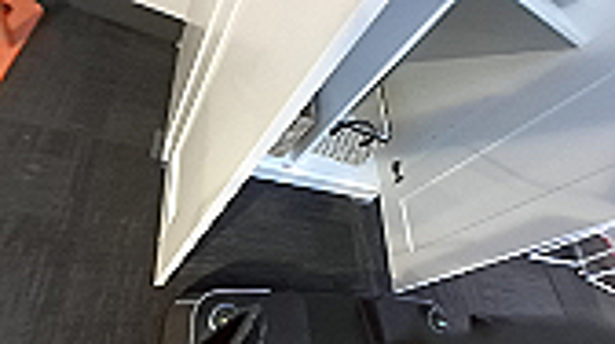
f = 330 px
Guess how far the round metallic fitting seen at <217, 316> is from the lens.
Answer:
Looks like 55.7 centimeters.
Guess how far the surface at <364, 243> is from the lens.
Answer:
Looks like 119.3 centimeters.
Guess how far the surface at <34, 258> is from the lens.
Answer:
Looks like 68.5 centimeters.
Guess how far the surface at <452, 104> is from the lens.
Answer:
Looks like 100.5 centimeters.
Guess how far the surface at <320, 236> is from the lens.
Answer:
Looks like 111.0 centimeters.
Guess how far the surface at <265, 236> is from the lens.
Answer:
Looks like 100.4 centimeters.
